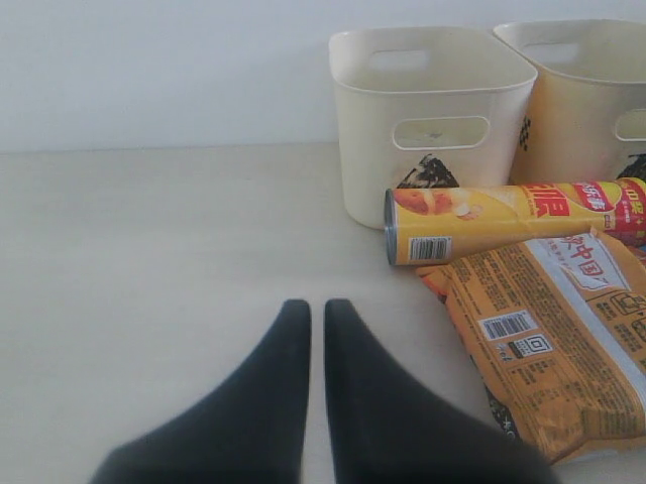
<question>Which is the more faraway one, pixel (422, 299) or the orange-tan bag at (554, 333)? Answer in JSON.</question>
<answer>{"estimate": "pixel (422, 299)"}</answer>
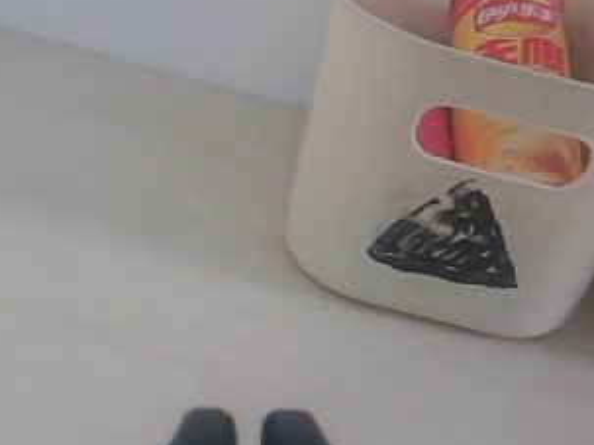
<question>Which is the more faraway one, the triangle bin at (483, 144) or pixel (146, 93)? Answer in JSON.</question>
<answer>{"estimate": "pixel (146, 93)"}</answer>
